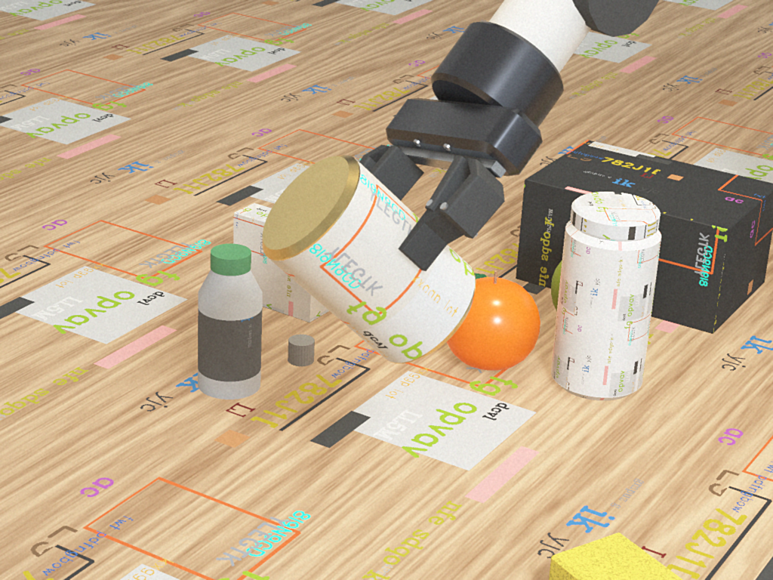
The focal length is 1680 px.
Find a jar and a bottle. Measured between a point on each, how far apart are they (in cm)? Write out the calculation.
Jar: at (605, 295), depth ≈ 124.7 cm
Bottle: at (229, 325), depth ≈ 123.6 cm
Difference in the image plane ≈ 27.8 cm
Depth difference = 124.7 - 123.6 = 1.1 cm
Straight-line distance = sqrt(difference in the image plane^2 + depth difference^2) = sqrt(27.8^2 + 1.1^2) = 27.8 cm
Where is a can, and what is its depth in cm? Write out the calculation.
Pixel: (364, 261)
Edges: (287, 186), (453, 334)
Apparent size = sqrt((453 - 287)^2 + (334 - 186)^2) = 222 px
Actual size ≈ 12.7 cm
Distance from the camera = focal length * actual size / apparent size = 1680 * 12.7 / 222 = 96.1 cm
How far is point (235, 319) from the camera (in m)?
1.234
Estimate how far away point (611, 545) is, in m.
1.038
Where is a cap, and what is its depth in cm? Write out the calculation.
Pixel: (301, 350)
Edges: (301, 334), (301, 365)
Apparent size = 365 - 334 = 31 px
Actual size ≈ 2.4 cm
Distance from the camera = focal length * actual size / apparent size = 1680 * 2.4 / 31 = 130.1 cm
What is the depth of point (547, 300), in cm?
145.3
